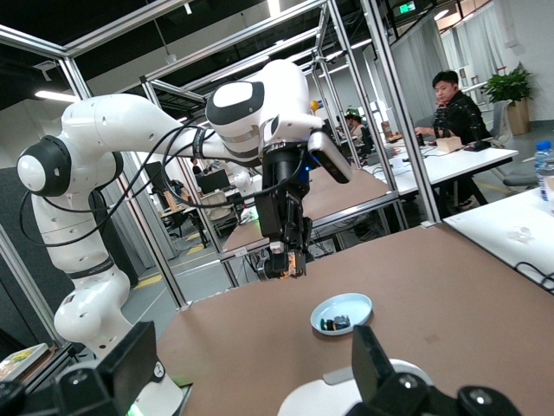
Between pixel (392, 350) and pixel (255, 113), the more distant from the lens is pixel (392, 350).
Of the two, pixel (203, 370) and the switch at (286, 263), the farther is pixel (203, 370).
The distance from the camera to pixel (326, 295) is 1131 millimetres.
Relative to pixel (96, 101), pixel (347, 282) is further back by 564 millimetres.
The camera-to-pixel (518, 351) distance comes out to 647 millimetres.
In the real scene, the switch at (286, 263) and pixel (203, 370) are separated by 666 millimetres, point to point.
